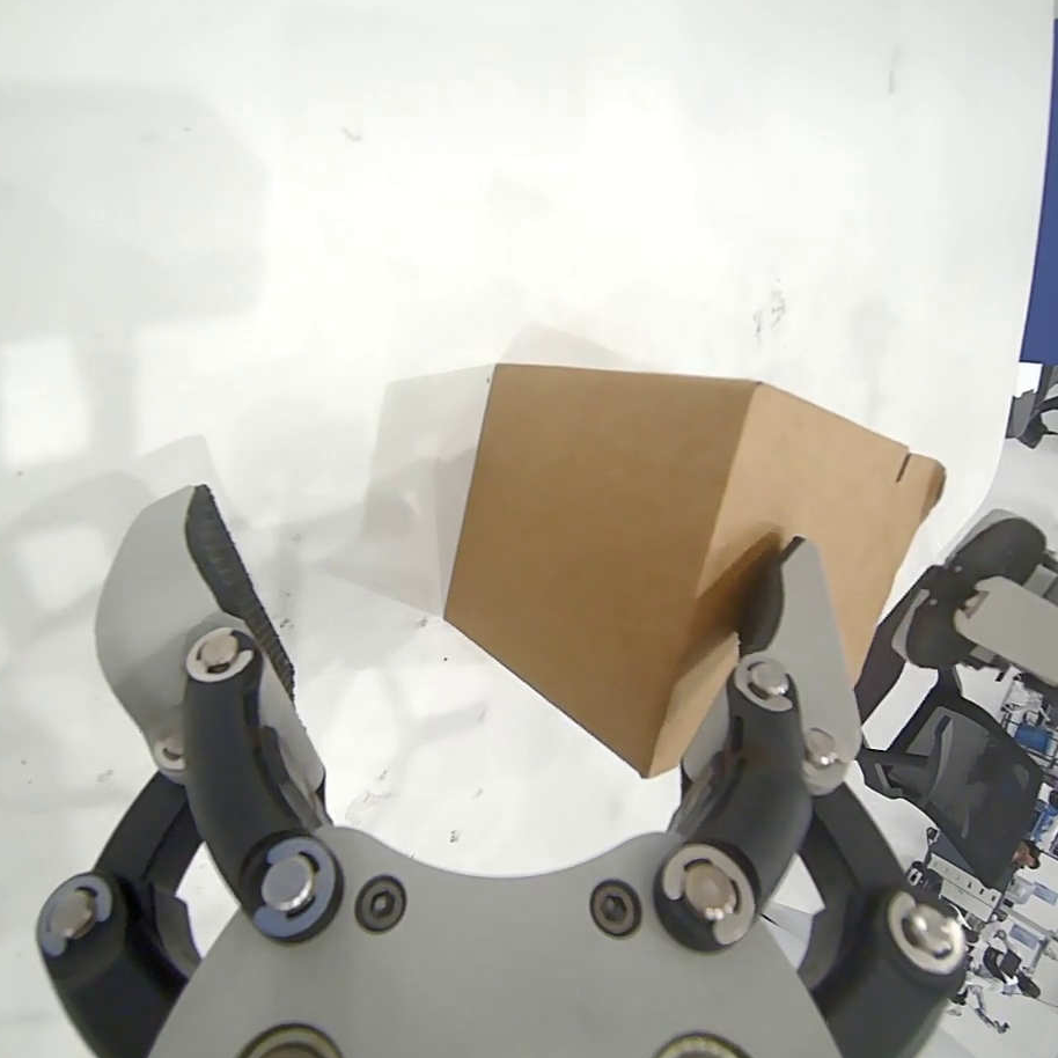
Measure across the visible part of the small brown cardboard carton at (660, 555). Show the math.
True size ≈ 8.1 cm
Edges: (583, 727), (740, 381)
Size in the image = √((740 - 583)² + (727 - 381)²) = 380 px
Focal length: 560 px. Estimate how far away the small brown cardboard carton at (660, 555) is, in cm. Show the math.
Distance = focal length · true size / size in the image = 560 · 8.1 / 380 = 11.9 cm
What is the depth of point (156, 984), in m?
0.062
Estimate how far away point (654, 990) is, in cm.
5.2
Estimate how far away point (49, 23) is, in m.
0.086
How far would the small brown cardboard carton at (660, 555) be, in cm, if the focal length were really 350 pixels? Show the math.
Distance = focal length · true size / size in the image = 350 · 8.1 / 380 = 7.5 cm
